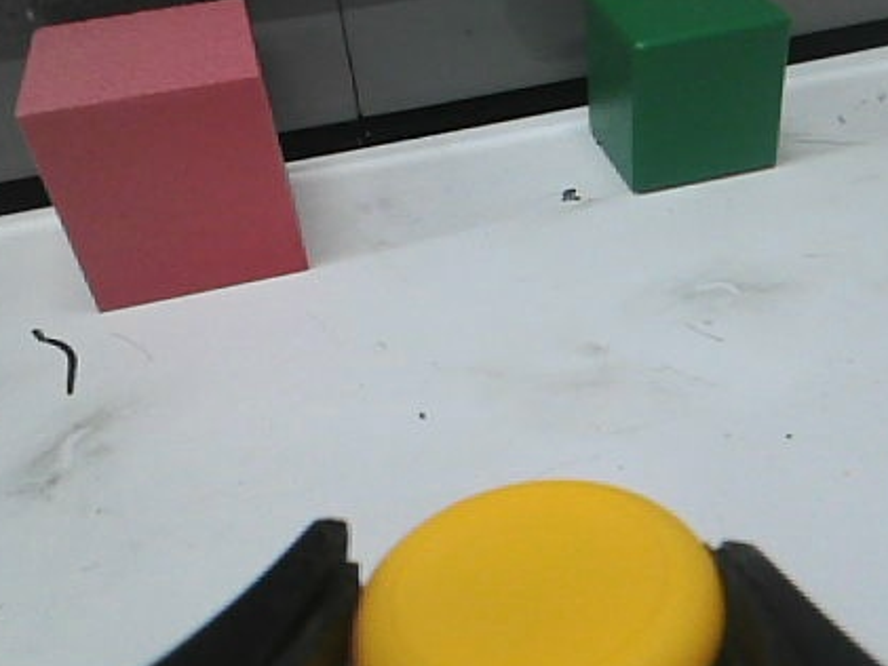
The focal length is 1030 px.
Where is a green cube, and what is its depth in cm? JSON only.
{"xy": [690, 43], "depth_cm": 29.8}
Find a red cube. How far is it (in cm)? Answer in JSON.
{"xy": [146, 121], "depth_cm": 26.3}
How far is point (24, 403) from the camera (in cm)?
26.0
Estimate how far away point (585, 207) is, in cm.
32.0
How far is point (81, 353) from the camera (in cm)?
27.6
